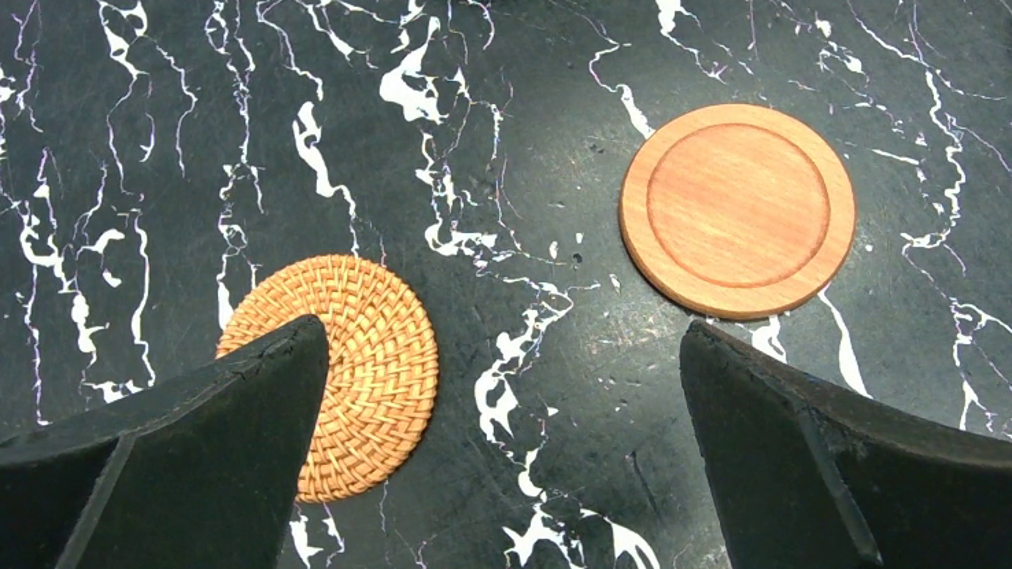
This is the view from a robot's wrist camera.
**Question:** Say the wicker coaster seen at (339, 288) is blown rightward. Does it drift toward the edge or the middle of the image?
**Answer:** The middle.

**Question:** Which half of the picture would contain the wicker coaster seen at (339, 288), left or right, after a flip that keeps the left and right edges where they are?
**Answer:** Left.

